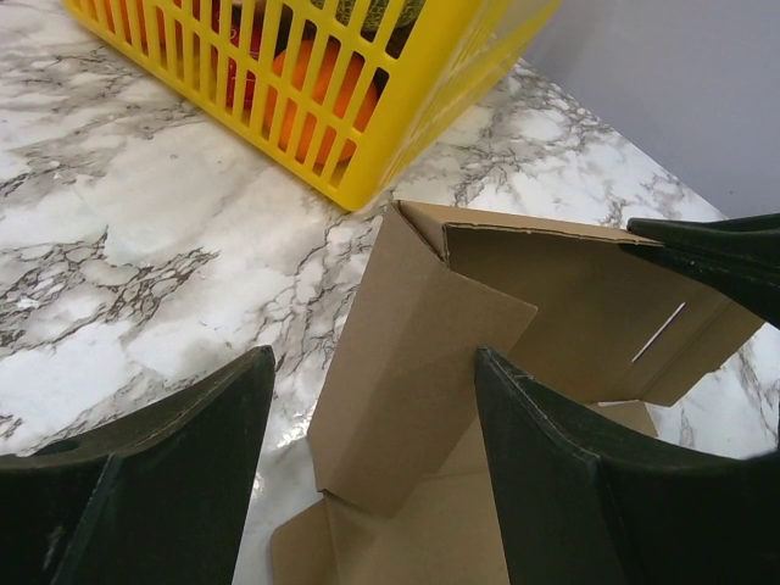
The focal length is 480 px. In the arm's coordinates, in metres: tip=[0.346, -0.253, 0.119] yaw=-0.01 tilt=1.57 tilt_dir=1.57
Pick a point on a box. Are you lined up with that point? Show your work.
Box: pixel (607, 328)
Where the gripper would land if it went straight down: (362, 374)
Error right in the image ≈ 0.128 m
Error up in the image ≈ 0.061 m
Image right, in the arm's axes = (cos(yaw), sin(yaw)) = (cos(-0.01), sin(-0.01)) = (1.000, -0.010)
Image up, in the arm's axes = (-sin(yaw), cos(yaw)) = (0.010, 1.000)
Move = error right · image right + error up · image up = 0.128 · (1.000, -0.010) + 0.061 · (0.010, 1.000) = (0.129, 0.060) m
Goal = tip + move = (0.346, -0.253) + (0.129, 0.060) = (0.475, -0.193) m
Length of the move = √(0.129² + 0.060²) = 0.142 m
Lined up (within 0.02 m)? 0.142 ≥ 0.02, so no
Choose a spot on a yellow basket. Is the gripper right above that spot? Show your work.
Yellow basket: pixel (239, 61)
Where the gripper would land if it went straight down: (362, 374)
Error right in the image ≈ -0.081 m
Error up in the image ≈ 0.204 m
Image right, in the arm's axes = (cos(yaw), sin(yaw)) = (cos(-0.01), sin(-0.01)) = (1.000, -0.010)
Image up, in the arm's axes = (-sin(yaw), cos(yaw)) = (0.010, 1.000)
Move = error right · image right + error up · image up = -0.081 · (1.000, -0.010) + 0.204 · (0.010, 1.000) = (-0.079, 0.205) m
Goal = tip + move = (0.346, -0.253) + (-0.079, 0.205) = (0.267, -0.048) m
Length of the move = √((-0.079)² + 0.205²) = 0.220 m
Lined up (within 0.02 m)? 0.220 ≥ 0.02, so no
